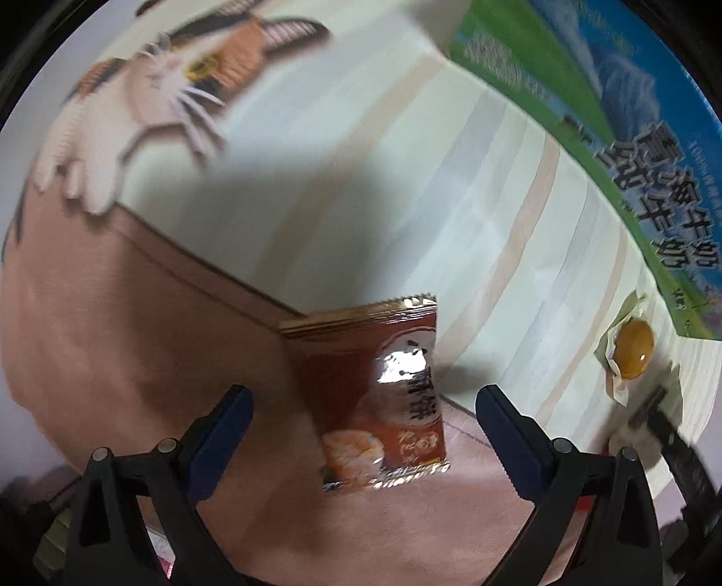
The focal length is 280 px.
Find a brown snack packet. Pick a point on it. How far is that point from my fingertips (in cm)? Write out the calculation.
Where the fingertips would meet: pixel (361, 379), depth ≈ 13.1 cm
Brown snack packet: pixel (379, 412), depth ≈ 10.6 cm
Ahead = object depth − fingertip depth = 10.6 − 13.1 = -2.5 cm
Right of the fingertips ≈ 0.8 cm
Down from the fingertips ≈ 0.8 cm
Distance = √(ahead² + right² + down²) = √((-2.5)² + 0.8² + 0.8²) = 2.7 cm
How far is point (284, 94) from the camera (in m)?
0.10
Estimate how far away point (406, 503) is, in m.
0.12
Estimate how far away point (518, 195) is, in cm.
10.6
